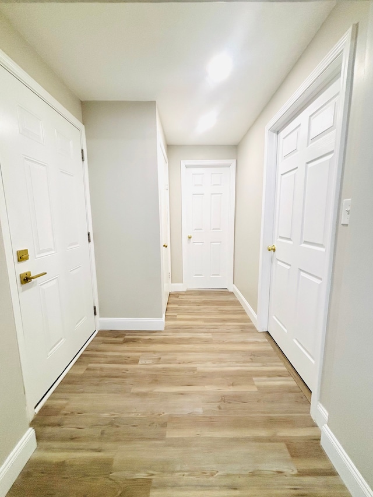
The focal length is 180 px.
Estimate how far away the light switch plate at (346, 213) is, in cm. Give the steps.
Edges: (346, 198), (344, 225)
Physical size ≈ 13.3 cm
Size in the image = √((346 − 344)² + (225 − 198)²) = 27 px
Distance = focal length × physical size ÷ size in the image = 180 × 13.3 ÷ 27 = 88.7 cm
